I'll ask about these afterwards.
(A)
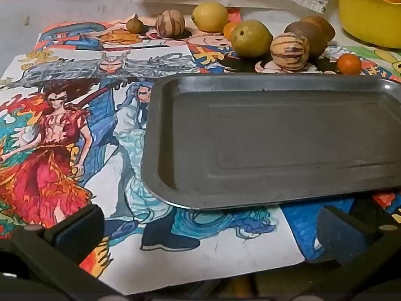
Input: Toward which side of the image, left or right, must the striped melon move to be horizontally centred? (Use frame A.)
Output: left
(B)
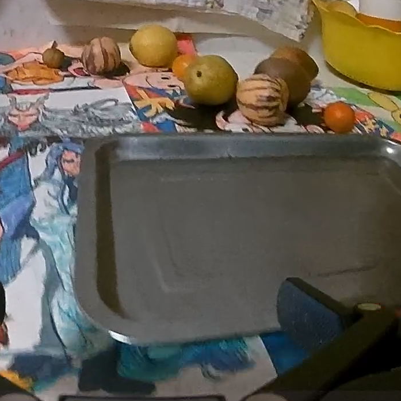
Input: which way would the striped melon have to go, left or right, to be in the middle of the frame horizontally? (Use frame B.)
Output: left
